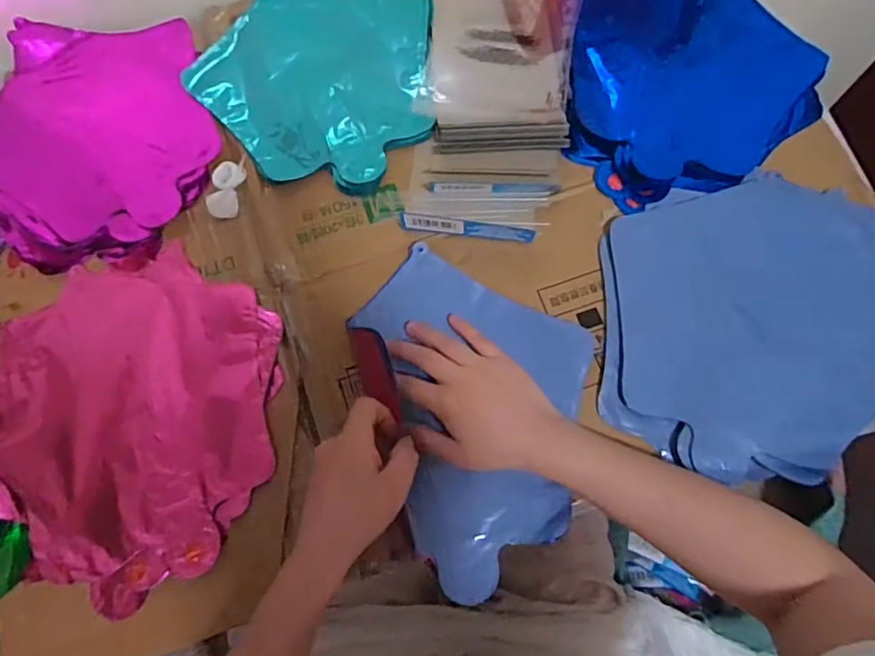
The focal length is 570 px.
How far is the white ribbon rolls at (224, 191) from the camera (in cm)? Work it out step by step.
Edge pixels: (244, 154), (230, 219)
True size: about 5.9 cm
Apparent size = sqrt((244 - 230)^2 + (219 - 154)^2) = 66 px
Depth = focal length * true size / apparent size = 570 * 5.9 / 66 = 51.0 cm
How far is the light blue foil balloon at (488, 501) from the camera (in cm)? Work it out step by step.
Edge pixels: (395, 272), (493, 595)
True size: about 27.0 cm
Apparent size = sqrt((493 - 395)^2 + (595 - 272)^2) = 338 px
Depth = focal length * true size / apparent size = 570 * 27.0 / 338 = 45.5 cm
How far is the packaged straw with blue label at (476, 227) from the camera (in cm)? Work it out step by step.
Edge pixels: (399, 220), (535, 235)
True size: about 11.4 cm
Apparent size = sqrt((535 - 399)^2 + (235 - 220)^2) = 137 px
Depth = focal length * true size / apparent size = 570 * 11.4 / 137 = 47.4 cm
